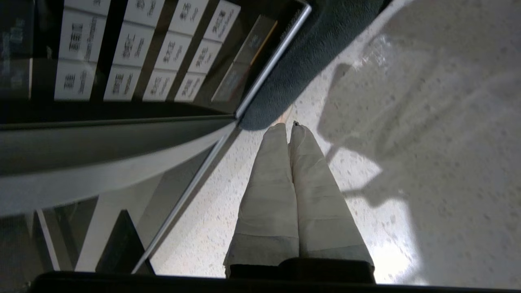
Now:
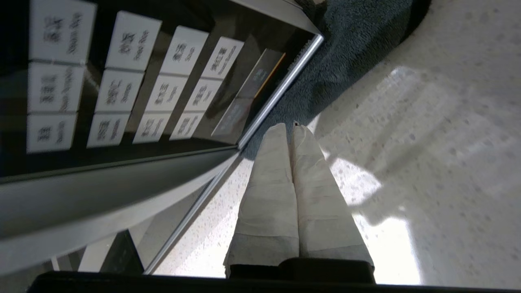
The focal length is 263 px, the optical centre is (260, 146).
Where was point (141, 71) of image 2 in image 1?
[153, 27]
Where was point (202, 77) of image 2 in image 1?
[204, 38]
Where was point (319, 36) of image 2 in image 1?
[307, 7]
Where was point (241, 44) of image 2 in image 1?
[238, 8]
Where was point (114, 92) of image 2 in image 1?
[129, 46]
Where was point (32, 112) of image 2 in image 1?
[62, 58]
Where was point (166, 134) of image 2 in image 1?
[171, 94]
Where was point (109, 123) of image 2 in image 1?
[123, 77]
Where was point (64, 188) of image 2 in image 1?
[83, 137]
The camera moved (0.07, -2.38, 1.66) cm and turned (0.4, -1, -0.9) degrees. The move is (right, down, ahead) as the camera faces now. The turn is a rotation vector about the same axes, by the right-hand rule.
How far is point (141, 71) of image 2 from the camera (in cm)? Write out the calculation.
In image 1: (153, 27)
Lens distortion: small
Corrected for the turn = (153, 27) rotated by (-0.4, 1, 0.9) degrees = (160, 28)
Parallax in y = 28 - 71 = -43 px
Pixels from centre = 28 - 146 = -118 px
Depth = (focal length * move down - pixels from centre * move ahead) / parallax = (263 * (-2.38) - (-118) * 1.66) / (-43) = (-625.94 - (-195.88)) / (-43) = -430.06 / (-43) = 10.0 cm
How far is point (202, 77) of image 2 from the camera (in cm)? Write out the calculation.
In image 1: (204, 38)
Lens distortion: small
Corrected for the turn = (204, 38) rotated by (-0.4, 1, 0.9) degrees = (211, 40)
Parallax in y = 40 - 77 = -37 px
Pixels from centre = 40 - 146 = -106 px
Depth = (focal length * move down - pixels from centre * move ahead) / parallax = (263 * (-2.38) - (-106) * 1.66) / (-37) = (-625.94 - (-175.96)) / (-37) = -449.98 / (-37) = 12.2 cm
